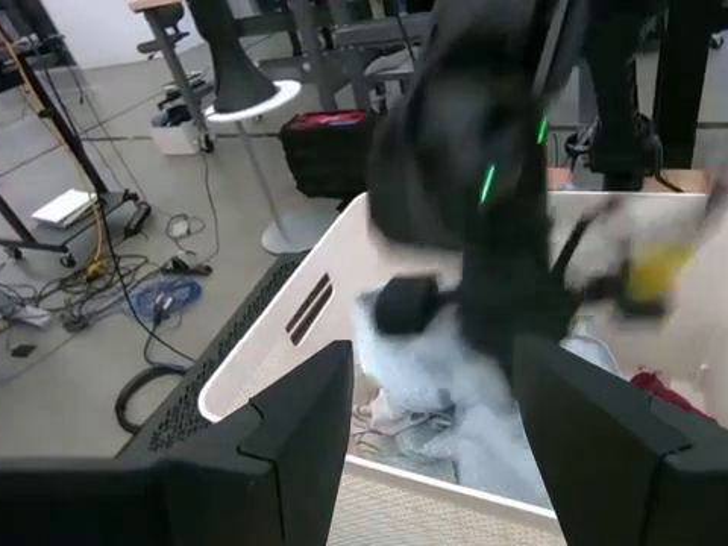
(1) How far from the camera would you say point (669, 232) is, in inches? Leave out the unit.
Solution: 16.2
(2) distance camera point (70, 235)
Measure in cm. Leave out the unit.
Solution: 283.8
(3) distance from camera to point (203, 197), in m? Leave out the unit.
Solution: 3.111
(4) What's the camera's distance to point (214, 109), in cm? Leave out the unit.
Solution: 201.9
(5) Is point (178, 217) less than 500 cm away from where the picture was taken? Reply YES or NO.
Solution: YES
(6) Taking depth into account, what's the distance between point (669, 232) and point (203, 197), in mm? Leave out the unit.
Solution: 3007
